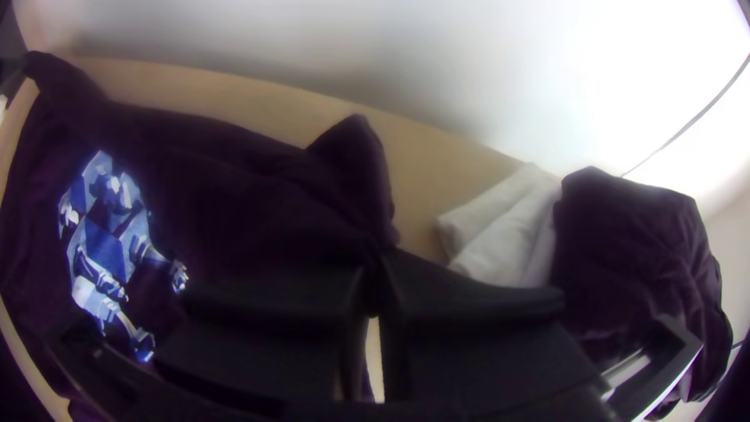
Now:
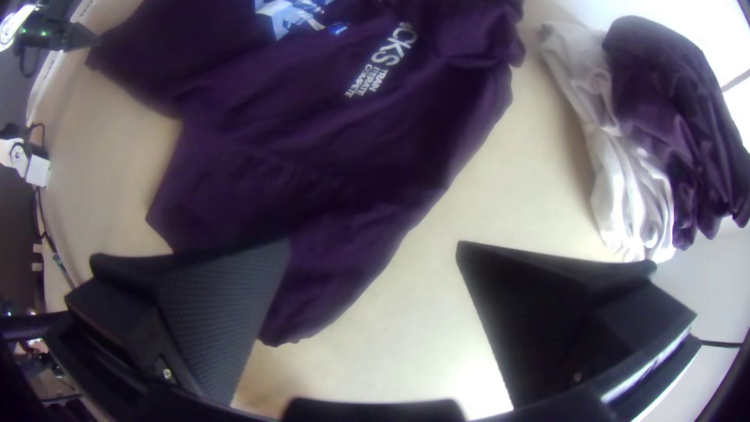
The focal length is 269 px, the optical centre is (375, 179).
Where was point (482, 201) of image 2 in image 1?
out of view
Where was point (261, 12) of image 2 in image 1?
[74, 300]
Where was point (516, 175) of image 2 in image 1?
out of view
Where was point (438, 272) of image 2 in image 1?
out of view
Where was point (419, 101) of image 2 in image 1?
out of view
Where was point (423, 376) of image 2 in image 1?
out of view
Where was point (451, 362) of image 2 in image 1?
out of view
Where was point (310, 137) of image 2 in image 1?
out of view
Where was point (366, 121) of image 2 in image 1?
out of view
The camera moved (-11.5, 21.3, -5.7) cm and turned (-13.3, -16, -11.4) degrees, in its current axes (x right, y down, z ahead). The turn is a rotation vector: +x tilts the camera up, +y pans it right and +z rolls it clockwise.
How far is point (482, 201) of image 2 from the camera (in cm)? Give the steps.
In image 1: out of view, so can't triangulate
Depth ≈ 22.9 cm
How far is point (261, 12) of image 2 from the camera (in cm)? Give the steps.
In image 1: (74, 300)
Lens distortion: too large to triangulate
Depth ≈ 24.2 cm
